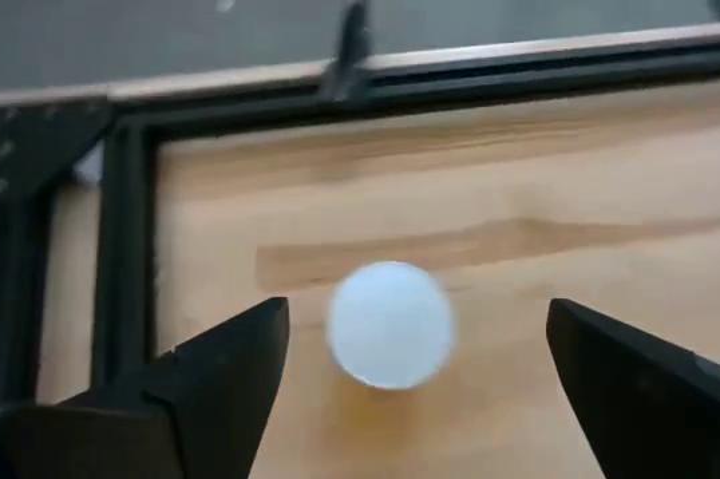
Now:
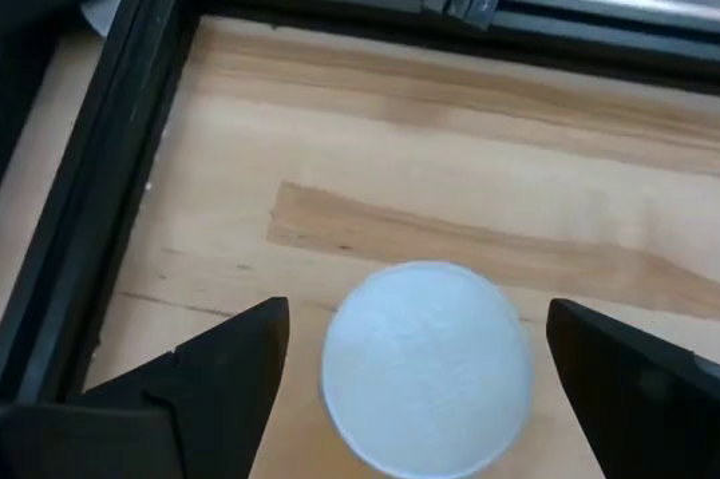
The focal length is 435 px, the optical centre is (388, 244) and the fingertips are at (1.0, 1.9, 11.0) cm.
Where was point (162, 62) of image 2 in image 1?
[143, 187]
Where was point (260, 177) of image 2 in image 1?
[240, 249]
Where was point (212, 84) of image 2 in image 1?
[183, 194]
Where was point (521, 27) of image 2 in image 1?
[393, 93]
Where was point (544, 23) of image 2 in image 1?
[409, 86]
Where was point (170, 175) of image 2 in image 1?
[173, 268]
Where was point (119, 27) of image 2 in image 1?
[108, 169]
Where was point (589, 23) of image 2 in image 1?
[441, 78]
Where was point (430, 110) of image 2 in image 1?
[347, 166]
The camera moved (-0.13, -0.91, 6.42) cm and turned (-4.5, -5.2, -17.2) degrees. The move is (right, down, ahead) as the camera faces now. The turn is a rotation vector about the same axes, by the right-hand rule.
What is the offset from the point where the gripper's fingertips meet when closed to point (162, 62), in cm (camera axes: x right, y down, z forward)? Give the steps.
Match in image 1: (143, 187)
Lens distortion: small
Corrected for the turn = (143, 187) rotated by (4.5, 5.2, 17.2) degrees = (220, 93)
Parallax in x = 220 - 162 = 58 px
Pixels from centre = 220 - 388 = -168 px
Depth = (focal length * move right - pixels from centre * move ahead) / parallax = (435 * (-0.13) - (-168) * 6.42) / 58 = (-56.55 - (-1078.56)) / 58 = 1022.01 / 58 = 17.6 cm
Right of the camera = (x - centre x) * depth / focal length = (162 - 388) * 17.6 / 435 = -9.1 cm
Down from the camera = (y - centre y) * depth / focal length = (62 - 244) * 17.6 / 435 = -7.4 cm
Offset = (right, down, depth) - fingertips = (-9.1, -7.4, 17.6) - (1.0, 1.9, 11.0) = (-10.1, -9.3, 6.6) cm
Is that point where the fingertips would close? no
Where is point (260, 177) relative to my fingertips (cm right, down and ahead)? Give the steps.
Match in image 1: (240, 249)
Lens distortion: small
Corrected for the turn = (240, 249) rotated by (4.5, 5.2, 17.2) degrees = (292, 178)
Parallax in x = 292 - 260 = 32 px
Pixels from centre = 292 - 388 = -96 px
Depth = (focal length * move right - pixels from centre * move ahead) / parallax = (435 * (-0.13) - (-96) * 6.42) / 32 = (-56.55 - (-616.32)) / 32 = 559.77 / 32 = 17.5 cm
Right of the camera = (x - centre x) * depth / focal length = (260 - 388) * 17.5 / 435 = -5.1 cm
Down from the camera = (y - centre y) * depth / focal length = (177 - 244) * 17.5 / 435 = -2.7 cm
Offset = (right, down, depth) - fingertips = (-5.1, -2.7, 17.5) - (1.0, 1.9, 11.0) = (-6.1, -4.6, 6.5) cm
Is that point where the fingertips would close? no
